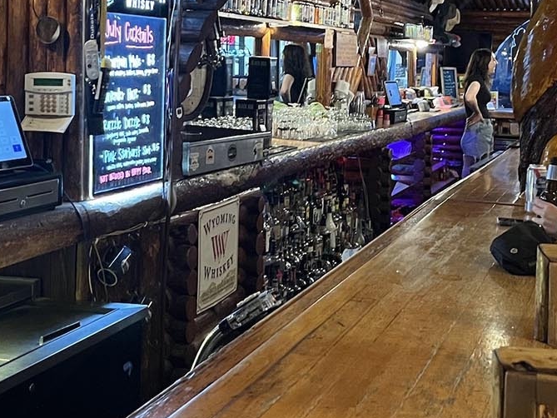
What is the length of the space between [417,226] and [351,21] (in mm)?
4722

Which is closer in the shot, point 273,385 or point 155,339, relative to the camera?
point 273,385

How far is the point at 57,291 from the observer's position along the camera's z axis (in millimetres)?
3871

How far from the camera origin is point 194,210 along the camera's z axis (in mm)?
4511

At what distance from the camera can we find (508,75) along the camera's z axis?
11.0m

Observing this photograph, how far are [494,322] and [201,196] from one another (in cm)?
208

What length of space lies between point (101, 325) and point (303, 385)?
1.48 m

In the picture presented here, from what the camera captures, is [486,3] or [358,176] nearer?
[358,176]

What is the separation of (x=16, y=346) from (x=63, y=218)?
0.52m

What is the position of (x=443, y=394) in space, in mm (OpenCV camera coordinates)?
(362, 404, 2109)

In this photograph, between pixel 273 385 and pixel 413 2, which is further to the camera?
pixel 413 2

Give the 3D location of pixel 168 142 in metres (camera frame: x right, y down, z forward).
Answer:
(-0.48, -0.29, 4.29)

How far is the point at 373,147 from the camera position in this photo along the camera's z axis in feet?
21.6

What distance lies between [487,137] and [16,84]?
6433 mm

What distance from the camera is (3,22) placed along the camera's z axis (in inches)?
143

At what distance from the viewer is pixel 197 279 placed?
4576mm

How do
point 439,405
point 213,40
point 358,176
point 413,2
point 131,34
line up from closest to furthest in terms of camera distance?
point 439,405, point 131,34, point 213,40, point 358,176, point 413,2

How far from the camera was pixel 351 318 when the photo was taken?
8.80ft

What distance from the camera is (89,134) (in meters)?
3.69

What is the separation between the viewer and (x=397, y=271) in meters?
3.28

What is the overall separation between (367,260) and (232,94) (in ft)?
8.82

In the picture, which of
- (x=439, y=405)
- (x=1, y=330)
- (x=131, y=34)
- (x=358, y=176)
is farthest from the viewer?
(x=358, y=176)

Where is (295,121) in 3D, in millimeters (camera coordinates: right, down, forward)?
(111, -544, 5986)
